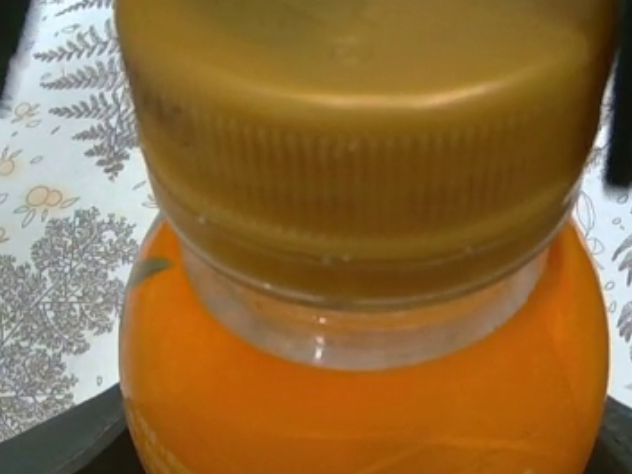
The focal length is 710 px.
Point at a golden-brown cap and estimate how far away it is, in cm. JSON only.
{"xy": [370, 43], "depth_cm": 4.7}
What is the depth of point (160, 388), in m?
0.076
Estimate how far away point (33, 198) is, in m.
0.330
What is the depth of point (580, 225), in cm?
33.4
